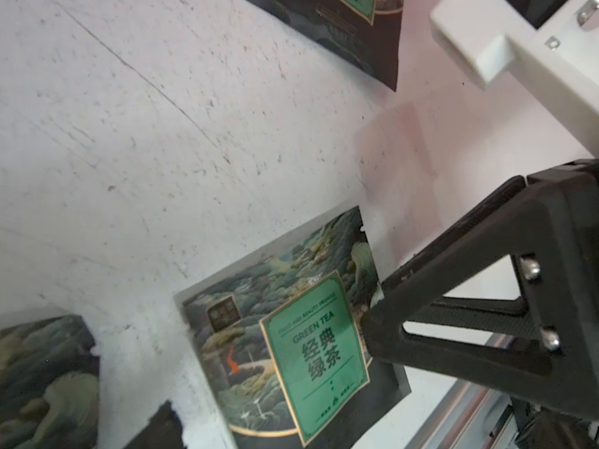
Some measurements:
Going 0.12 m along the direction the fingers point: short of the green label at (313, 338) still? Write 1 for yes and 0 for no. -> 0
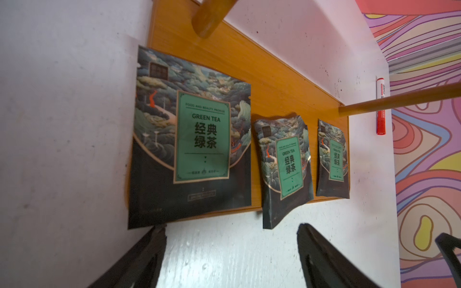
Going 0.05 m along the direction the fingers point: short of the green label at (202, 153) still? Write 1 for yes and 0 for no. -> 0
